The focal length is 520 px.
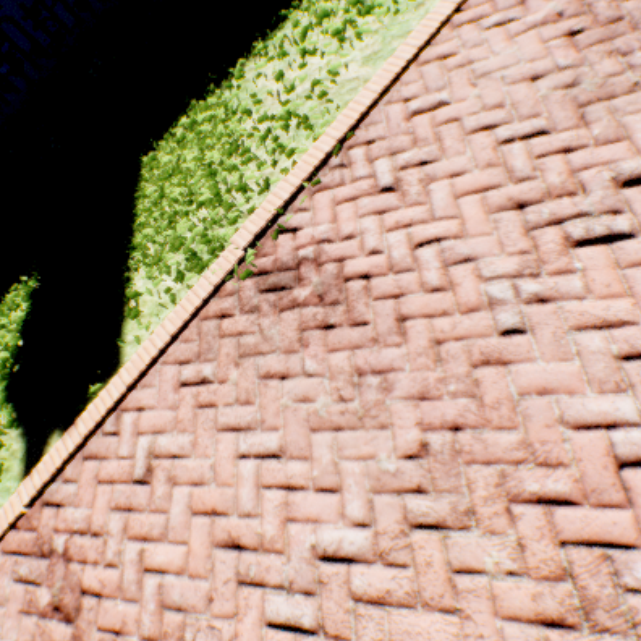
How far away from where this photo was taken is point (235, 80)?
484 cm

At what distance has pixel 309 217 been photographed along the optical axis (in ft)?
12.8

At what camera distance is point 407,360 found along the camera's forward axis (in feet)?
10.5

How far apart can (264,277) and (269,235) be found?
371 millimetres

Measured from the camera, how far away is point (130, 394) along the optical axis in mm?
3871

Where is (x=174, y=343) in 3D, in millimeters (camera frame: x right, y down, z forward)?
(-1142, 168, 3904)

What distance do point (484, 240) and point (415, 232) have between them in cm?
44

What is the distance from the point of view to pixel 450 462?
2.90 m

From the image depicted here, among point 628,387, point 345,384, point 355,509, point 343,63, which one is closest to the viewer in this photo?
point 628,387

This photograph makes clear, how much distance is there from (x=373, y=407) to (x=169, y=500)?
147 cm

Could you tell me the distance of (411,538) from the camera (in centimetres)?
283

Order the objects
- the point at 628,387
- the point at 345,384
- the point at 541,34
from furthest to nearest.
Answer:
1. the point at 541,34
2. the point at 345,384
3. the point at 628,387

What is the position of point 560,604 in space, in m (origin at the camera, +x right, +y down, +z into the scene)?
(0.99, 1.19, 2.53)

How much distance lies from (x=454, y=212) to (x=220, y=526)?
2.44m

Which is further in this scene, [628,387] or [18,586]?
[18,586]

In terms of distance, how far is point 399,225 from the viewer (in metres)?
3.57

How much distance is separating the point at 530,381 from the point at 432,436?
0.57 metres

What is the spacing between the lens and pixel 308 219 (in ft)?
12.8

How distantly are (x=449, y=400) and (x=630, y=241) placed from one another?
50.4 inches

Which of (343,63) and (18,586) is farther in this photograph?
(343,63)

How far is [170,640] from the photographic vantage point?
3.06m

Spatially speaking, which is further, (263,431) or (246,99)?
(246,99)

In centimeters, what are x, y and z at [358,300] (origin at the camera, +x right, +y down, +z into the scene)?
(23, -15, 346)
